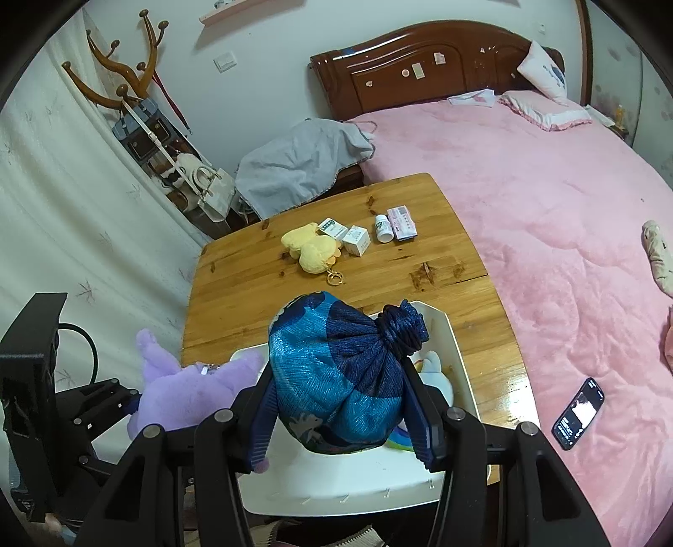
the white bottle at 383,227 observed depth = 0.470 m.
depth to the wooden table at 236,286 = 0.554 m.
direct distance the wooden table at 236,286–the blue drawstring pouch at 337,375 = 0.516 m.
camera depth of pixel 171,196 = 0.852 m.
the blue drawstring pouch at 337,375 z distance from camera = 0.097 m.
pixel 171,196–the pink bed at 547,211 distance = 1.350 m.
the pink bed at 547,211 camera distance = 0.550 m.
